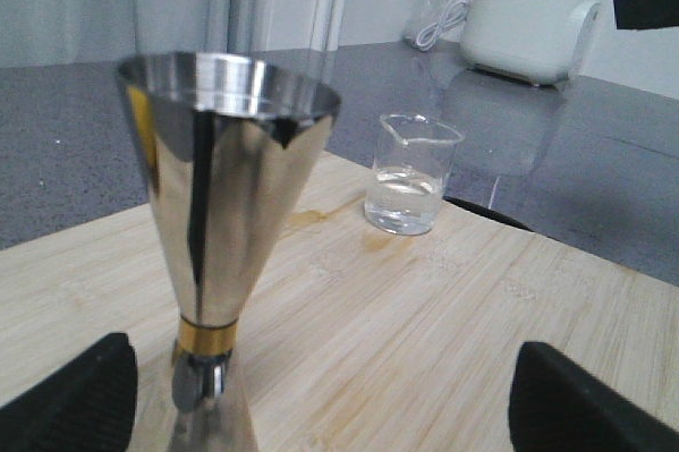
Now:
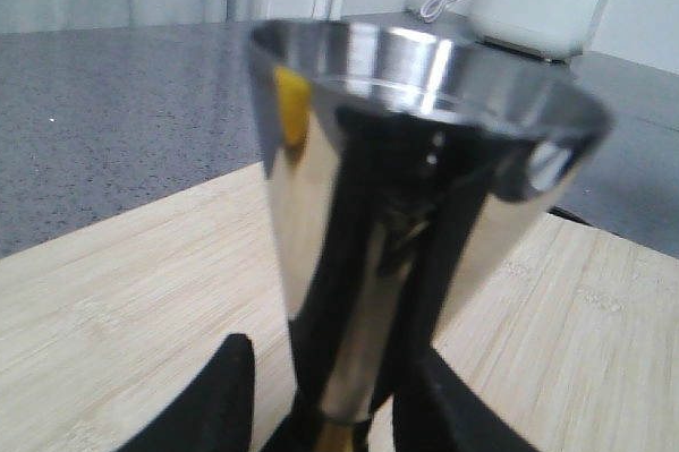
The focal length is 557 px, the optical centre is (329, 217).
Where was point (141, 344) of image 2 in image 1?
[111, 314]
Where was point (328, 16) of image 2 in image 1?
[325, 46]
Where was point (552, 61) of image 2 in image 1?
[540, 86]
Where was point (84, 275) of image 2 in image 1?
[71, 263]
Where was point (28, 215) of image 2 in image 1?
[32, 219]
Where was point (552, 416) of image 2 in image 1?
[447, 375]
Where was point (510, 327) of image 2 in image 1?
[429, 309]
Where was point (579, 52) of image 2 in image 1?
[566, 77]
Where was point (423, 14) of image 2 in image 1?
[418, 43]
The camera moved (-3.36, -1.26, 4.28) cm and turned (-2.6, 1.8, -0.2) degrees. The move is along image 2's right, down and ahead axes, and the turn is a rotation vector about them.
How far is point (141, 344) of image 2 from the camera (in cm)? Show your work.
In image 1: (111, 314)
Lens distortion: small
Without the rotation = (111, 314) rotated by (2.6, -1.8, 0.2) degrees = (92, 288)
Disparity in y = 288 - 344 = -56 px
Pixels from centre = 288 - 217 = 71 px
Depth = (focal length · move down - pixels from centre · move ahead) / disparity = (557 · (-1.26) - 71 · 4.28) / (-56) = (-701.82 - 303.88) / (-56) = -1005.7 / (-56) = 18.0 cm
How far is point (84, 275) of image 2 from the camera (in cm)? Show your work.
In image 1: (71, 263)
Lens distortion: small
Without the rotation = (71, 263) rotated by (2.6, -1.8, 0.2) degrees = (50, 237)
Disparity in y = 237 - 275 = -38 px
Pixels from centre = 237 - 217 = 20 px
Depth = (focal length · move down - pixels from centre · move ahead) / disparity = (557 · (-1.26) - 20 · 4.28) / (-38) = (-701.82 - 85.6) / (-38) = -787.42 / (-38) = 20.7 cm
